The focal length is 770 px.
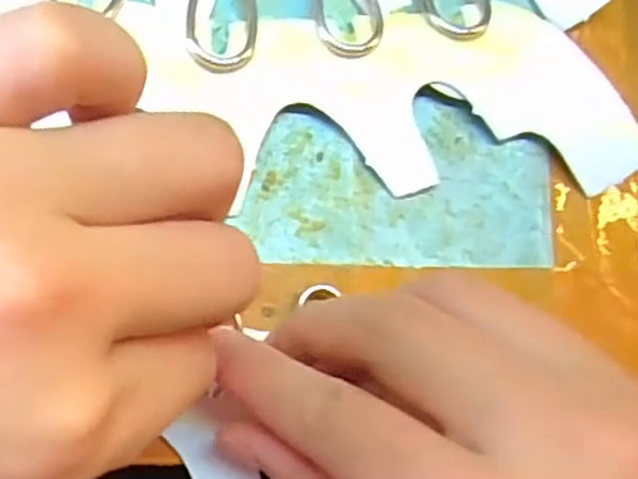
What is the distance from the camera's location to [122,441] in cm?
11.7

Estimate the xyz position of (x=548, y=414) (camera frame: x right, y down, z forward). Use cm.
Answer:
(4.1, 3.2, 14.6)

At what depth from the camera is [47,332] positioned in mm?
102

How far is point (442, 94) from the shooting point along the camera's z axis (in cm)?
23.2

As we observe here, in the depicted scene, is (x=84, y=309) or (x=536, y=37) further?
(x=536, y=37)

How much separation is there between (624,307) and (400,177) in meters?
0.079

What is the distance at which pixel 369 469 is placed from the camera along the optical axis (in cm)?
14.8

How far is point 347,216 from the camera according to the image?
8.71 inches

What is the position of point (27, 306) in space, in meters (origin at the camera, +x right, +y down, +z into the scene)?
(-0.040, 0.009, 0.100)

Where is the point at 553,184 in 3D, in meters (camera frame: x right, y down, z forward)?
(0.068, -0.016, 0.243)

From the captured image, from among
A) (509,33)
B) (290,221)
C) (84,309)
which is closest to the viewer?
(84,309)

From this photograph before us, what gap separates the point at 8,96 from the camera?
0.111 m

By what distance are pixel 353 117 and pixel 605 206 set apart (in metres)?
0.082

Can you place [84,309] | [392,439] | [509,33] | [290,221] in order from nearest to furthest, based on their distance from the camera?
1. [84,309]
2. [392,439]
3. [290,221]
4. [509,33]

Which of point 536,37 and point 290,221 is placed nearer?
point 290,221

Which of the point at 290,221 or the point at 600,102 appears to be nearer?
the point at 290,221

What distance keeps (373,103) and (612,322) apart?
96 mm

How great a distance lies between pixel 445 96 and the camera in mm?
232

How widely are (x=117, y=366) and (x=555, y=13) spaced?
187 millimetres

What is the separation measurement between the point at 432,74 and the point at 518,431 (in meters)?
0.119

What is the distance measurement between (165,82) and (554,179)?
11.8 centimetres

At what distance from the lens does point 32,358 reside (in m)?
0.101

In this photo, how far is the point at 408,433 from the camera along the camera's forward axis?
0.482ft
